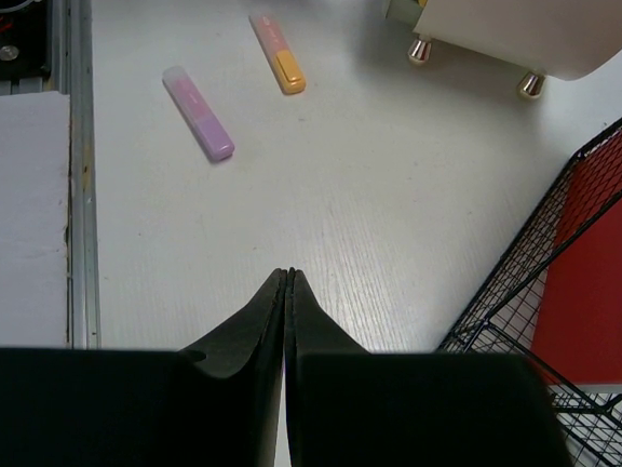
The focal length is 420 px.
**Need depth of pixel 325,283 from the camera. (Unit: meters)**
0.368 m

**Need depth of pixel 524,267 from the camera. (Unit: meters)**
0.386 m

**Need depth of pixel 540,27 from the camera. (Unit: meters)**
0.351 m

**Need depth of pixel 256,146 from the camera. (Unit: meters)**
0.413 m

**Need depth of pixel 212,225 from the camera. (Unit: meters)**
0.379 m

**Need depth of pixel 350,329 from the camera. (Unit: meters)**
0.356 m

